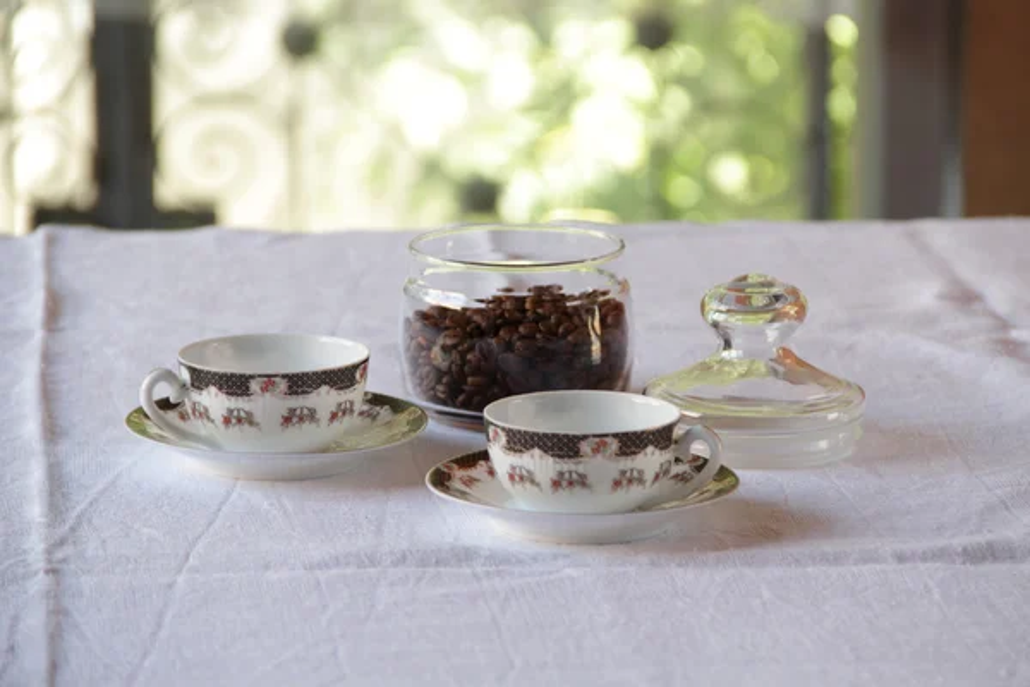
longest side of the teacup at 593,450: 10.1 centimeters.
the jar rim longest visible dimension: 11.5 centimeters.
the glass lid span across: 10.1 centimeters.
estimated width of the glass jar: 11.8 centimeters.
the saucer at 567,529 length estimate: 13.3 centimeters.
